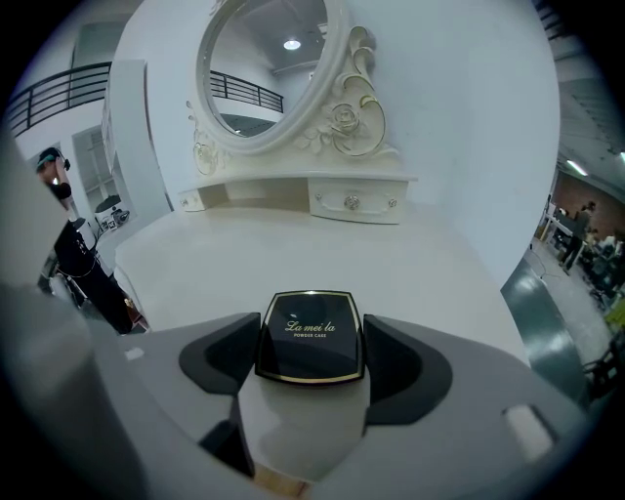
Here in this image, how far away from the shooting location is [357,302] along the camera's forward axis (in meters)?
0.14

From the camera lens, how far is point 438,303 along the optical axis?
0.397 feet

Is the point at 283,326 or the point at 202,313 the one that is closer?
the point at 283,326

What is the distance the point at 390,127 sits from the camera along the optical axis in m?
0.24

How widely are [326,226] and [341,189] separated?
0.229 feet

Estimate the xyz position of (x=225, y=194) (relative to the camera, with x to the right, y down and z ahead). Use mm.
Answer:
(-327, -195, 487)

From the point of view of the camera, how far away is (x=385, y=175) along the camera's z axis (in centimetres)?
20.6

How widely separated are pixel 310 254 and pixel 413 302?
13.9cm

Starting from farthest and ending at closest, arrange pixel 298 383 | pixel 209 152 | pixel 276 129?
pixel 209 152
pixel 276 129
pixel 298 383

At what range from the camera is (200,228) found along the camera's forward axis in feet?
1.06

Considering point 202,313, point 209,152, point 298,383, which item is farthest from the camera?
point 209,152

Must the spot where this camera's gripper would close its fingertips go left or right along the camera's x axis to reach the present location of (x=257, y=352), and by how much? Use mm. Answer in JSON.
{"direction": "left", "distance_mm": 34}

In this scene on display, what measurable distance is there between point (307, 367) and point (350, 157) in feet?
1.21

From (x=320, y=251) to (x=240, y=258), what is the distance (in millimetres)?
121

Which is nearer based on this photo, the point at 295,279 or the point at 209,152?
the point at 295,279

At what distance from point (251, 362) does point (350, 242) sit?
0.19 meters

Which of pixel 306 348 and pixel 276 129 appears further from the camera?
pixel 276 129

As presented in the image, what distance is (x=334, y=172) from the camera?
0.23m

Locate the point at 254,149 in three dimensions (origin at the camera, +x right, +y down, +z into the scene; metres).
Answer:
(-0.170, -0.283, 0.368)

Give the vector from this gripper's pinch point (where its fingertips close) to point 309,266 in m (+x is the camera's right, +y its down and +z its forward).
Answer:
(0.002, -0.029, 0.080)

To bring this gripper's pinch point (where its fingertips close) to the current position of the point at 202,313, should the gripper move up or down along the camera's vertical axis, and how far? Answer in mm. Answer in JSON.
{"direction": "down", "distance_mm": 21}

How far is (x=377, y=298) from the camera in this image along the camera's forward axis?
0.14 meters

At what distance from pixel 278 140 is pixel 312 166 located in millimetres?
116

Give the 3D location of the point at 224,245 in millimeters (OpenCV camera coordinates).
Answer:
(-160, -3, 244)

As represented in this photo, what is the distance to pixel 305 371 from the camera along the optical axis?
7.8 centimetres

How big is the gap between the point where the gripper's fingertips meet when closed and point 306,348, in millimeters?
24

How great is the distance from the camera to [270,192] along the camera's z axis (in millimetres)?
443
